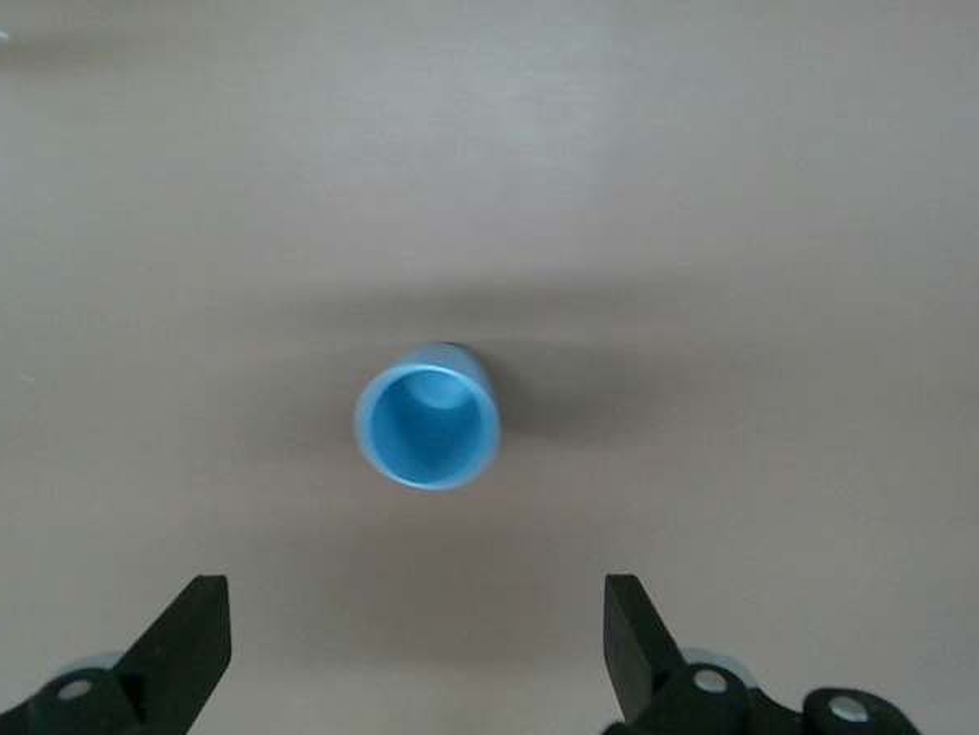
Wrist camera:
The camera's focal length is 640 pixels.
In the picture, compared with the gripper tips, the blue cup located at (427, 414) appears higher.
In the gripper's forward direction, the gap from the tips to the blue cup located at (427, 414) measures 30.1 cm.
